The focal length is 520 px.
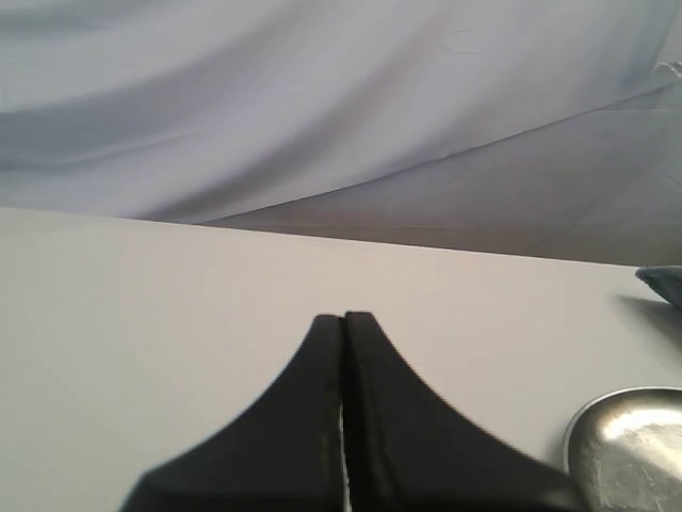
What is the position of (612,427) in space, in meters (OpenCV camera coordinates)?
(0.206, 0.147, 0.399)

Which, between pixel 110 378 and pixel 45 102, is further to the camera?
pixel 45 102

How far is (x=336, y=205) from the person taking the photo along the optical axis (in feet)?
3.640

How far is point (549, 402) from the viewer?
1.410 feet

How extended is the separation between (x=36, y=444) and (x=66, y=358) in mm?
96

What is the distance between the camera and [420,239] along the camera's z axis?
3.702 feet

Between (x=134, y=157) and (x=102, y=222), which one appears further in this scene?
(x=134, y=157)

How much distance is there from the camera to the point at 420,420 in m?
0.072

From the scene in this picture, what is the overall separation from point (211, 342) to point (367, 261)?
0.771 ft

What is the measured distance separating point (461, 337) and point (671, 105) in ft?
2.556

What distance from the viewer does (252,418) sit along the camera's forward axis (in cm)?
7.3

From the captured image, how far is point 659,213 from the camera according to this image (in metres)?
1.077

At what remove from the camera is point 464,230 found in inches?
43.87

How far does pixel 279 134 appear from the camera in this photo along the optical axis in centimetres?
104.4

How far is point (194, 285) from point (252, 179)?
54.8cm

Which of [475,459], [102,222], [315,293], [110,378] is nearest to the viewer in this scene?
[475,459]

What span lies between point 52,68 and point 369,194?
2.143 ft

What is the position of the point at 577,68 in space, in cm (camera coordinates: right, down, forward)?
(43.4, -29.8, 96.7)

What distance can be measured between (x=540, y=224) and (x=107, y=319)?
0.881m

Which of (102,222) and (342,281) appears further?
(102,222)

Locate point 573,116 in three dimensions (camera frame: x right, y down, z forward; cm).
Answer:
(44.7, -22.0, 100.8)

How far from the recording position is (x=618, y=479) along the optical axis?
14.02 inches

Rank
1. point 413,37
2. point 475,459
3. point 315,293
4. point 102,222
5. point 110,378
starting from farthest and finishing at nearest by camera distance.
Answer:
point 413,37 → point 102,222 → point 315,293 → point 110,378 → point 475,459
